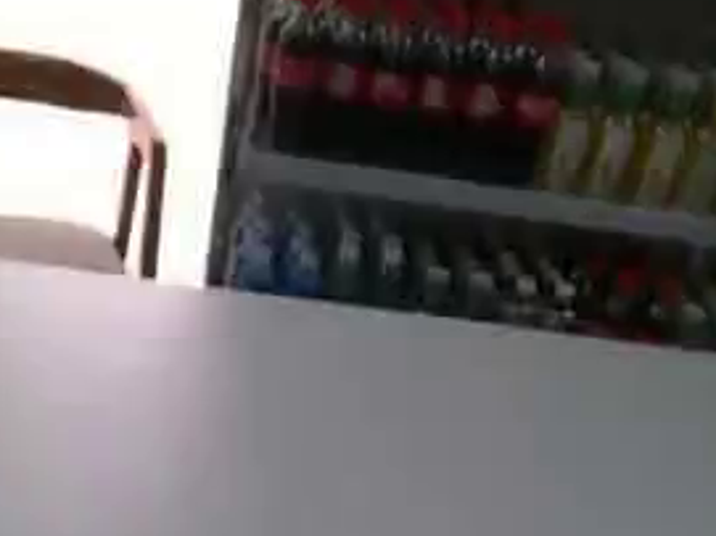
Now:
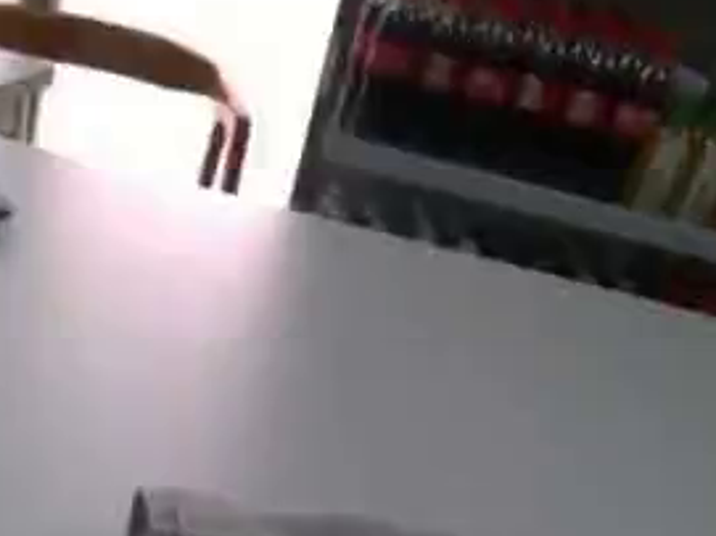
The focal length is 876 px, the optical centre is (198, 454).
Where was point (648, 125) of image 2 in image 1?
[549, 111]
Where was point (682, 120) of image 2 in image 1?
[580, 103]
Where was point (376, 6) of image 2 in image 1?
[276, 20]
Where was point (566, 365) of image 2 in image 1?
[495, 439]
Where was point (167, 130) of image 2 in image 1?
[84, 161]
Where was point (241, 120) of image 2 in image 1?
[157, 145]
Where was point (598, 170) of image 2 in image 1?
[507, 159]
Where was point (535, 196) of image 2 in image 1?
[449, 192]
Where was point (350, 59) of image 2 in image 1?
[256, 69]
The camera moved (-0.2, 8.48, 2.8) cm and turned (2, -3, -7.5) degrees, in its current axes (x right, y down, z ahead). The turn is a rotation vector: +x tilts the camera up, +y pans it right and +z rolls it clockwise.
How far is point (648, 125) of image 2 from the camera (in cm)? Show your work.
Match in image 1: (549, 111)
Lens distortion: small
Corrected for the turn = (549, 111) rotated by (-2, 3, 7.5) degrees = (639, 190)
Disparity in y = 190 − 125 = 65 px
Pixels from centre = 190 − 454 = -264 px
Depth = (focal length × move down − pixels from centre × move ahead) ÷ disparity = (876 × 8.48 − (-264) × 2.8) ÷ 65 = (7428.48 − (-739.2)) ÷ 65 = 8167.68 ÷ 65 = 125.7 cm
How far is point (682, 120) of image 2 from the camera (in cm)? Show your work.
Match in image 1: (580, 103)
Lens distortion: small
Corrected for the turn = (580, 103) rotated by (-2, 3, 7.5) degrees = (672, 186)
Disparity in y = 186 − 120 = 66 px
Pixels from centre = 186 − 454 = -268 px
Depth = (focal length × move down − pixels from centre × move ahead) ÷ disparity = (876 × 8.48 − (-268) × 2.8) ÷ 66 = (7428.48 − (-750.4)) ÷ 66 = 8178.88 ÷ 66 = 123.9 cm
